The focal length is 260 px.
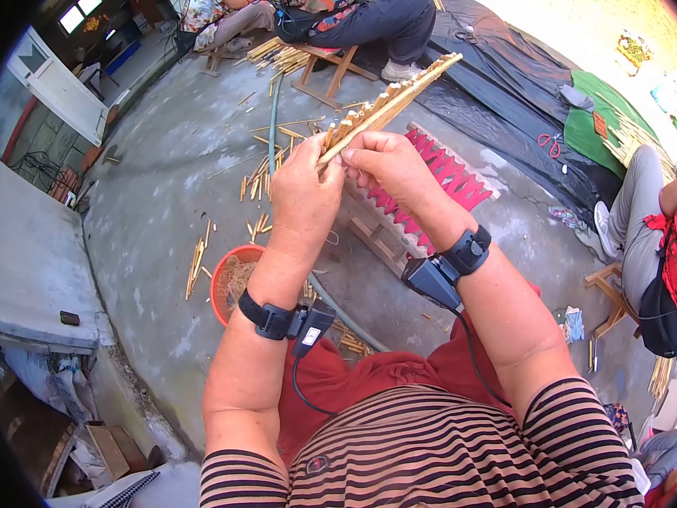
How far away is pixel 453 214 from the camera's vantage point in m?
0.235

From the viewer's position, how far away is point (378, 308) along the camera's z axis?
0.766 m

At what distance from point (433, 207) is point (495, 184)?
2.533ft

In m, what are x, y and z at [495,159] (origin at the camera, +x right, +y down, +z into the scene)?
(0.613, -0.376, 0.841)

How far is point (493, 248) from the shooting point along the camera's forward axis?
0.776 feet

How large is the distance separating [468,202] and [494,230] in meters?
0.349

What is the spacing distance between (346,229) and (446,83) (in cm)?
87.8

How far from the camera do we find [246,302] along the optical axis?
0.255m

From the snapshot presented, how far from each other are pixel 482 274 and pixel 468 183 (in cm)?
36.8

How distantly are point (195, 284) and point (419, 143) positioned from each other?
894mm

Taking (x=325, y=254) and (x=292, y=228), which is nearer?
(x=292, y=228)

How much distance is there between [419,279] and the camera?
0.250 m

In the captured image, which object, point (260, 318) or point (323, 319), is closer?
point (260, 318)

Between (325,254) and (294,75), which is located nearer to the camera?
(325,254)

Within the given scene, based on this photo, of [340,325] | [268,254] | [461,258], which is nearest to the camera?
[461,258]

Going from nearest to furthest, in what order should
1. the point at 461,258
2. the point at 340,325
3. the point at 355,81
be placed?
the point at 461,258 < the point at 340,325 < the point at 355,81

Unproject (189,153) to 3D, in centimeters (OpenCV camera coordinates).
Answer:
(-76.4, -50.4, 109.0)

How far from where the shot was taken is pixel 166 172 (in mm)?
1089

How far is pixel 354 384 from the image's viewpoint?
0.426 metres

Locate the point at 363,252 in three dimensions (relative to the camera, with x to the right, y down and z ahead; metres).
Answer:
(0.078, -0.006, 0.801)

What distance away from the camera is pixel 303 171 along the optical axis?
230mm

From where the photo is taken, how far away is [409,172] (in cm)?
23.5

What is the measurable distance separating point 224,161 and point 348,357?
3.083 ft
